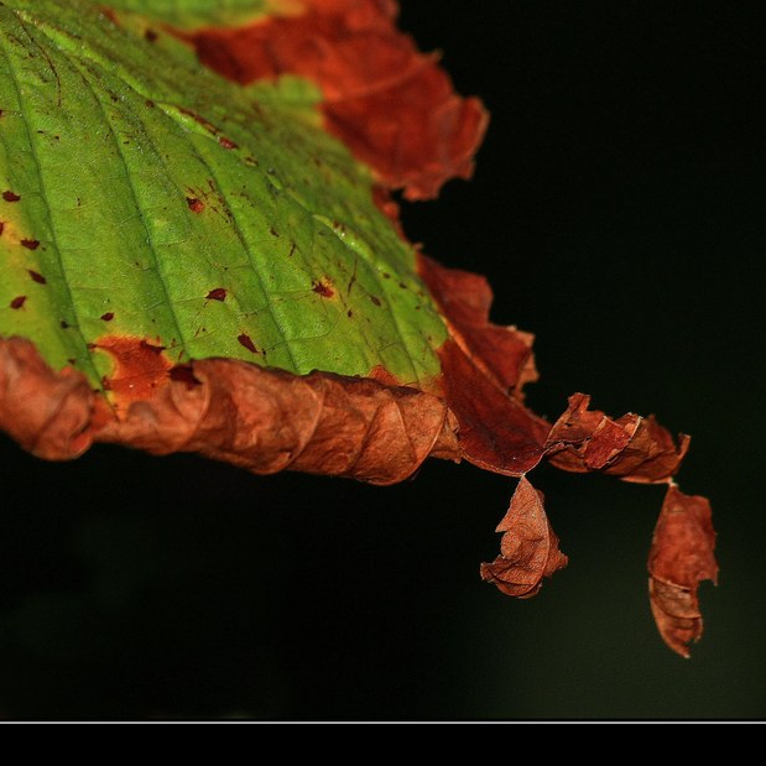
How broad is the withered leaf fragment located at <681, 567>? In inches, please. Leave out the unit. 0.3
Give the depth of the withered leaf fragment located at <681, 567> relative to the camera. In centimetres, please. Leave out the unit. 19.4
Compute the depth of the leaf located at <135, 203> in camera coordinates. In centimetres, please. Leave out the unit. 18.6
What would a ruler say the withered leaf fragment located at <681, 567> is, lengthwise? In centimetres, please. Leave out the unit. 1.8
